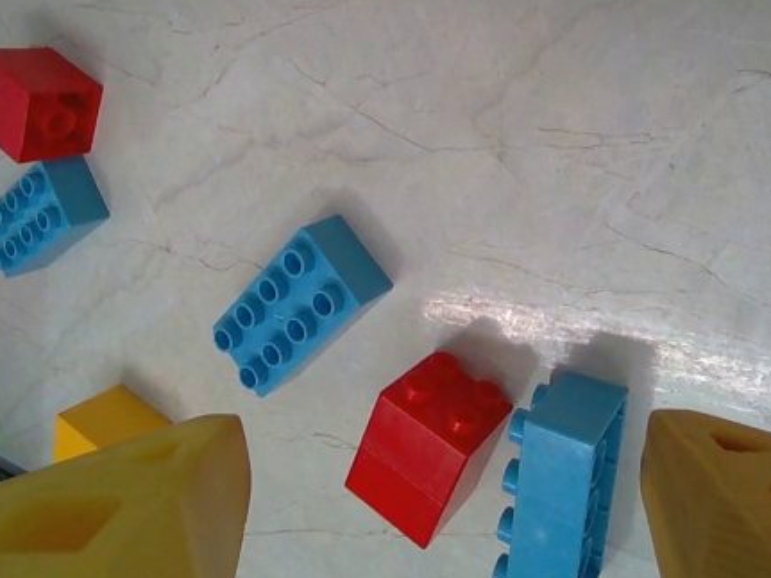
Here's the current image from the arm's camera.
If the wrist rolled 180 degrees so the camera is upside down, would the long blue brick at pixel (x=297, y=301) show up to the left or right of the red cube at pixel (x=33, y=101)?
Left.
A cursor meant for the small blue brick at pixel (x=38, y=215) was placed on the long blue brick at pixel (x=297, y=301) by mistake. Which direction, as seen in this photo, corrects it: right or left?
Left.
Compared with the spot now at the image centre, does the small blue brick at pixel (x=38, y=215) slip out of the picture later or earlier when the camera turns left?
Later.
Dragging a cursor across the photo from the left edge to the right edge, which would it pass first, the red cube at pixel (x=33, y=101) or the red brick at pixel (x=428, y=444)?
The red cube.
